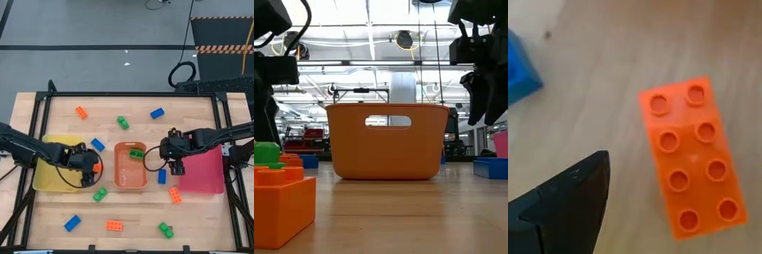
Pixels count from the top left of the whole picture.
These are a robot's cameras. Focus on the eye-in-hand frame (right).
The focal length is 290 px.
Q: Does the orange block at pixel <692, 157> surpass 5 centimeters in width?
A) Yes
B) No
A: B
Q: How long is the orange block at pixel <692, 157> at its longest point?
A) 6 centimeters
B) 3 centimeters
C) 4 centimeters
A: A
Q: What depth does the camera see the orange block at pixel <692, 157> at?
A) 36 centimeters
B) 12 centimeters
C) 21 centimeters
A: B
